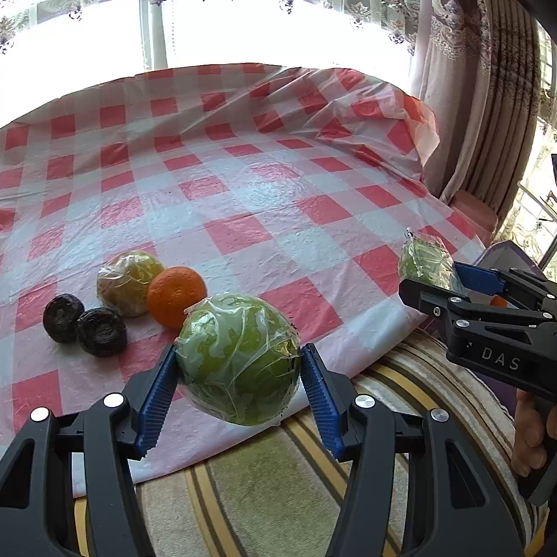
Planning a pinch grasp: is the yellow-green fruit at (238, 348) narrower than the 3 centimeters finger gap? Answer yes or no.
no
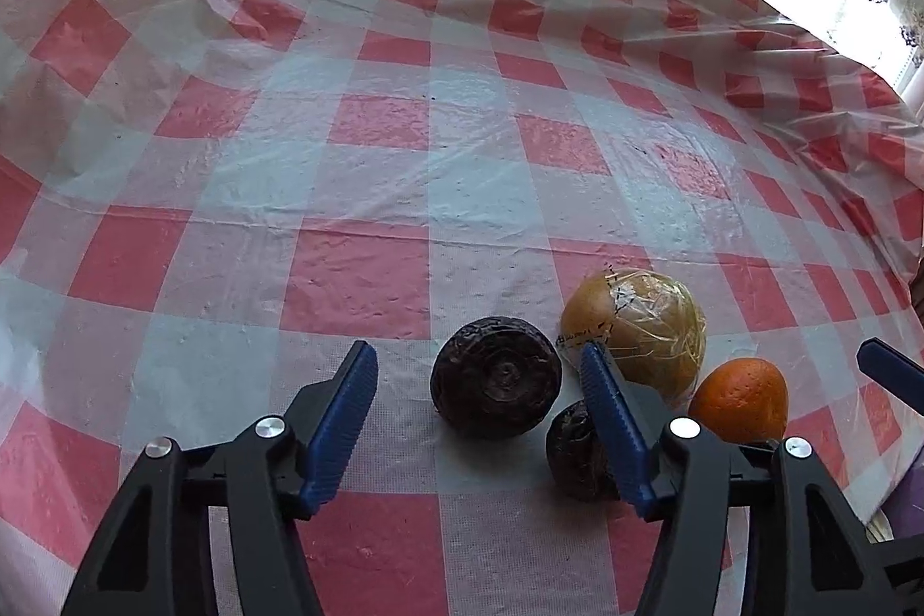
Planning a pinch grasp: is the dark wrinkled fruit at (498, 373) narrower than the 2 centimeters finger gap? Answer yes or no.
no
